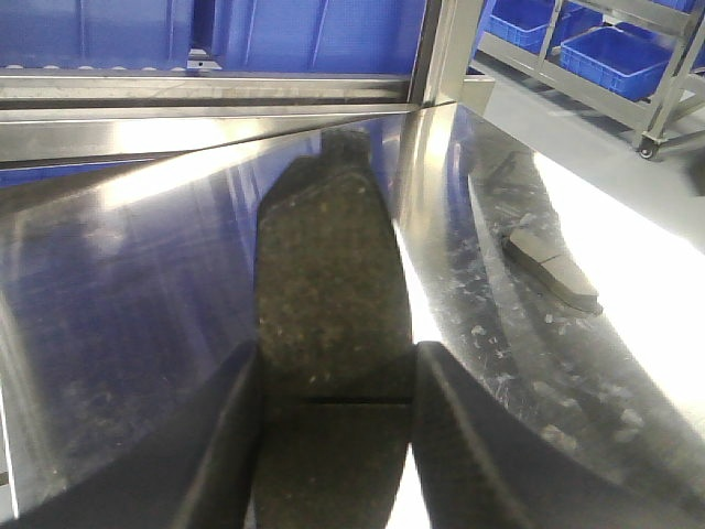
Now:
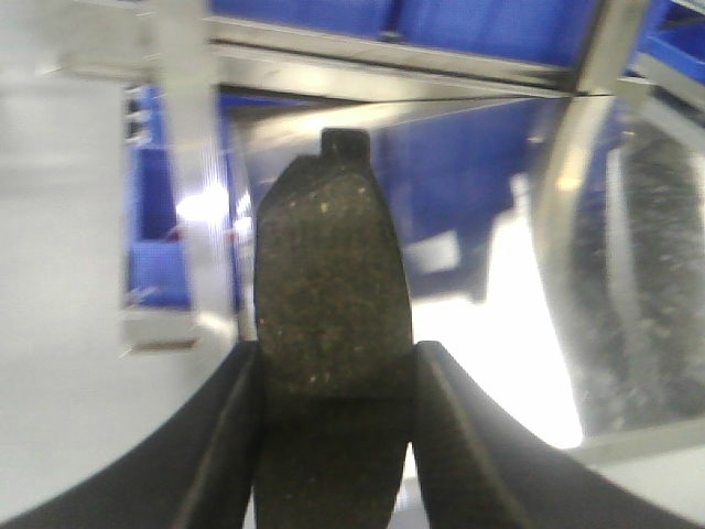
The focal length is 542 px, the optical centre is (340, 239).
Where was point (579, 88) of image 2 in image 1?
[423, 99]
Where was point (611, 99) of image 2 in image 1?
[457, 106]
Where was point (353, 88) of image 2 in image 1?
[153, 140]
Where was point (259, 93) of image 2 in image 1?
[27, 164]
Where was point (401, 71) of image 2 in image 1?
[215, 108]
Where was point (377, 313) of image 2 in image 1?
moved
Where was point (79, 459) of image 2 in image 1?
out of view
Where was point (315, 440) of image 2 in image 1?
moved
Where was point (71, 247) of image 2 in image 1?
out of view
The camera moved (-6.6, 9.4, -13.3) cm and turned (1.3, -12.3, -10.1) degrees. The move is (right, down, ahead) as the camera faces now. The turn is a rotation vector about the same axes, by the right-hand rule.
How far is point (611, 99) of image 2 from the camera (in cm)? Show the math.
Match in image 1: (457, 106)
Lens distortion: small
Corrected for the turn = (457, 106) rotated by (-1.3, 12.3, 10.1) degrees = (608, 144)
Disparity in y = 144 - 99 = 45 px
Pixels from centre = 144 - 239 = -95 px
Depth = (focal length * move down - pixels from centre * move ahead) / disparity = (542 * 9.4 - (-95) * (-13.3)) / 45 = (5094.8 - 1263.5) / 45 = 3831.3 / 45 = 85.1 cm
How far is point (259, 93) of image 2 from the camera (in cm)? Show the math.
Match in image 1: (27, 164)
Lens distortion: small
Corrected for the turn = (27, 164) rotated by (-1.3, 12.3, 10.1) degrees = (182, 143)
Disparity in x = 182 - 259 = -77 px
Pixels from centre = 182 - 340 = -158 px
Depth = (focal length * move right - pixels from centre * move ahead) / disparity = (542 * (-6.6) - (-158) * (-13.3)) / (-77) = (-3577.2 - 2101.4) / (-77) = -5678.6 / (-77) = 73.7 cm
